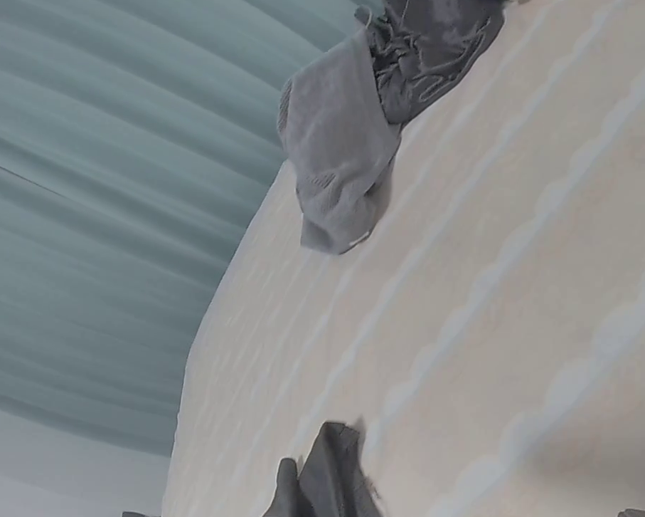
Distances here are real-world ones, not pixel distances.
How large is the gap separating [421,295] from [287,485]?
169 millimetres

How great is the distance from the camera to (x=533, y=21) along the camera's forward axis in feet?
0.867

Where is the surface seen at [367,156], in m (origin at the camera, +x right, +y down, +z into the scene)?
(0.041, -0.102, 0.371)

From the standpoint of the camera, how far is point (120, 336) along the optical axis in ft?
6.257

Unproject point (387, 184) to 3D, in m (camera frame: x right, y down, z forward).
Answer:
(0.062, -0.074, 0.368)

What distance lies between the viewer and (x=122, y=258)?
1.704m

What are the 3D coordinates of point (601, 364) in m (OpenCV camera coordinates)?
(0.100, 0.036, 0.103)

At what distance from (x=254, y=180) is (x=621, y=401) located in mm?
1596

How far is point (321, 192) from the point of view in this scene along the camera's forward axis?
350 mm

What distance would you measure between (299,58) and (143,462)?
2556 millimetres

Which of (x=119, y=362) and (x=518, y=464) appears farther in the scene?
(x=119, y=362)

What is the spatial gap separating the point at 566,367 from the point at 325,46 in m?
1.502

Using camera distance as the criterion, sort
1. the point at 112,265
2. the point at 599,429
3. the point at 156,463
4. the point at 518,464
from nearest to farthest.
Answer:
the point at 599,429, the point at 518,464, the point at 112,265, the point at 156,463

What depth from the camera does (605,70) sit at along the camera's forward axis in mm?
165

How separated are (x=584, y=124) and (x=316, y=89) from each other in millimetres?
282

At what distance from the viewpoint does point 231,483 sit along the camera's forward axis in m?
0.427

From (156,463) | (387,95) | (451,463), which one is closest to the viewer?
(451,463)

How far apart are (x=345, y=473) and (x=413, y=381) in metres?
0.074

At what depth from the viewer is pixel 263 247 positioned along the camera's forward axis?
0.849m

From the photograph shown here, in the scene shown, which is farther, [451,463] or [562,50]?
[562,50]

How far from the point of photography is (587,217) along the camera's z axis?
138mm

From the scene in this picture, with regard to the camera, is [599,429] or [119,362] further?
[119,362]

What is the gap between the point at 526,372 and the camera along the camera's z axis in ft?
0.436
